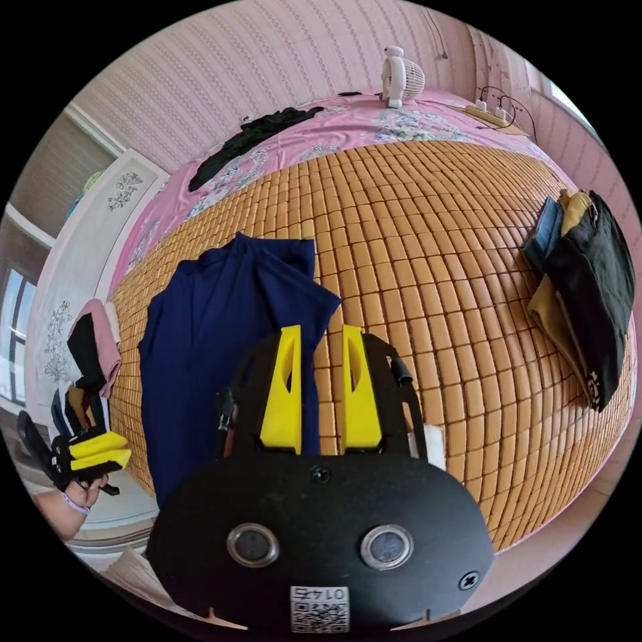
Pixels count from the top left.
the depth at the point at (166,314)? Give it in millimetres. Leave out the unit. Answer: 337
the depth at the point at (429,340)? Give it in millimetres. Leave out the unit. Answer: 196
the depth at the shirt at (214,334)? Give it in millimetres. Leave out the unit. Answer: 289
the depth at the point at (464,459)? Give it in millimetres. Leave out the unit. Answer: 144
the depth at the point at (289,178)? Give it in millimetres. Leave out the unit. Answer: 363
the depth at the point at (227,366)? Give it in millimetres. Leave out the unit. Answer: 265
